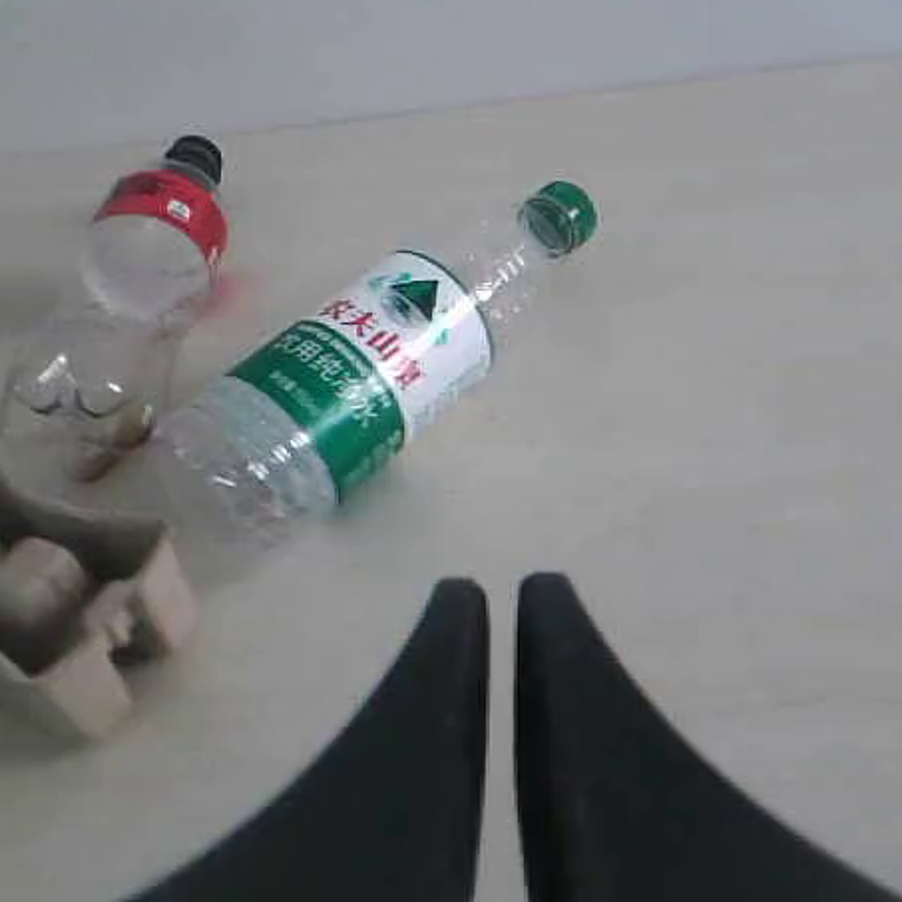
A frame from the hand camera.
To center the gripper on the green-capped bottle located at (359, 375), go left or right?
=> Left
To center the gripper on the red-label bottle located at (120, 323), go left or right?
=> Left
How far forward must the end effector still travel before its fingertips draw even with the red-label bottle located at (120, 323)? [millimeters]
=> About 337 mm
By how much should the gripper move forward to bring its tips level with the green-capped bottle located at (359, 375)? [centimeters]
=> About 23.3 cm
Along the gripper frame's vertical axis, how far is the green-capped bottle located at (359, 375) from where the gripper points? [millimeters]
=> 49 mm down
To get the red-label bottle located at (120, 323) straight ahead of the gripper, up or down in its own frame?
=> Down
